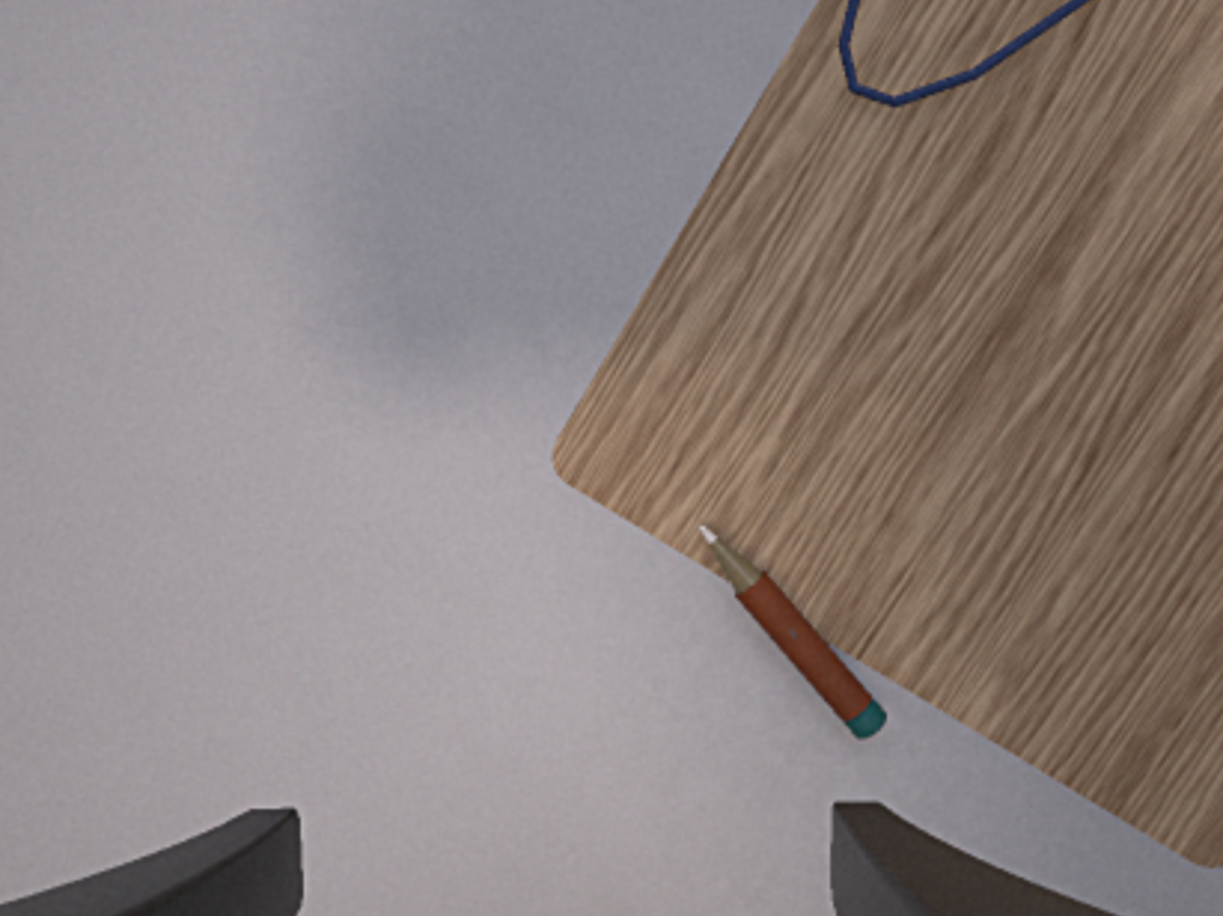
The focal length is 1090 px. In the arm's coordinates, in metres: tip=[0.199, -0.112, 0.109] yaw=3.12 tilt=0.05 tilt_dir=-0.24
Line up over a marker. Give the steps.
Marker: pixel (798, 640)
Where the gripper would land: (647, 569)
Error right in the image ≈ 0.048 m
Error up in the image ≈ -0.020 m
Image right, in the arm's axes = (cos(yaw), sin(yaw)) = (cos(3.12), sin(3.12)) = (-1.000, 0.022)
Image up, in the arm's axes = (-sin(yaw), cos(yaw)) = (-0.022, -1.000)
Move = error right × image right + error up × image up = 0.048 × (-1.000, 0.022) + (-0.020) × (-0.022, -1.000) = (-0.048, 0.021) m
New position = tip + move = (0.199, -0.112) + (-0.048, 0.021) = (0.151, -0.091) m
Distance to move = √((-0.048)² + 0.021²) = 0.052 m
Lined up before the move (within 0.02 m)? 0.052 ≥ 0.02, so no
